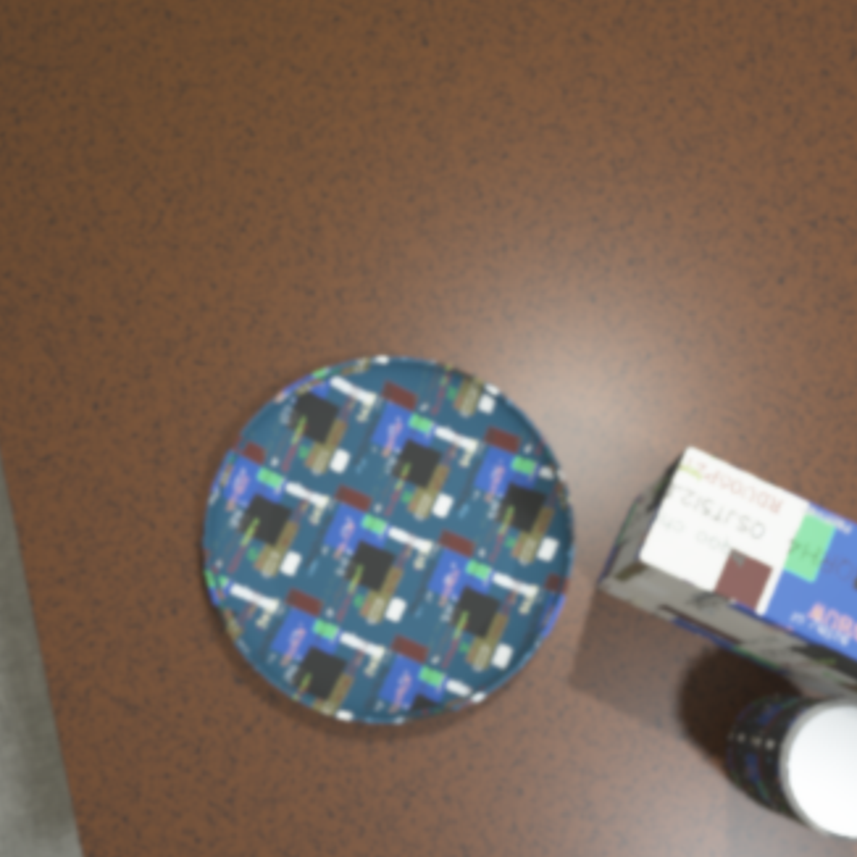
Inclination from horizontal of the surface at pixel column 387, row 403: 24°
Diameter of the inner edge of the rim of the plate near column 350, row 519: 23.0 cm
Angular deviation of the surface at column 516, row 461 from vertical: 63°
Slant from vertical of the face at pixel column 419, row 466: 90°
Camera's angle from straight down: 15°
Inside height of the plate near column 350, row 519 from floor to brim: 2.3 cm
